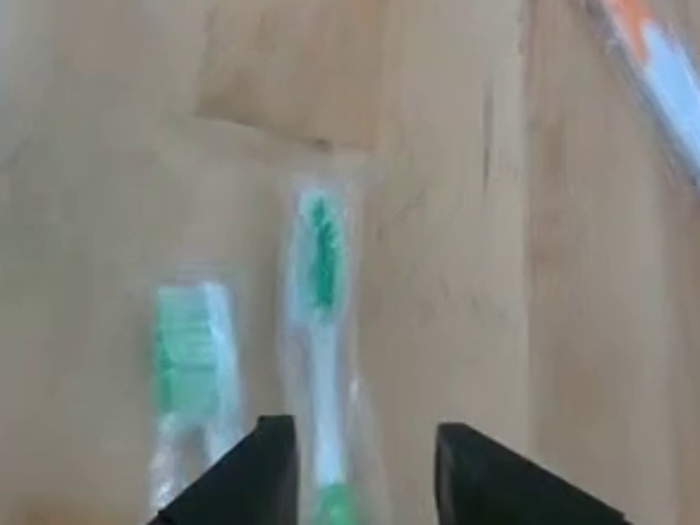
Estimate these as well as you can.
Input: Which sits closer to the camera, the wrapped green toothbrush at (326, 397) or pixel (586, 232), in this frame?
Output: the wrapped green toothbrush at (326, 397)
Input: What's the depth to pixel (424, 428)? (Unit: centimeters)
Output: 19cm
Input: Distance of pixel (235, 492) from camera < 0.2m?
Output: yes
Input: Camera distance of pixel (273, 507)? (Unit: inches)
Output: 3in
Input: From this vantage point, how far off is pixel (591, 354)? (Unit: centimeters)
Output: 21cm
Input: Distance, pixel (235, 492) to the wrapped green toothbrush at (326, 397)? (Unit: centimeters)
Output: 10cm
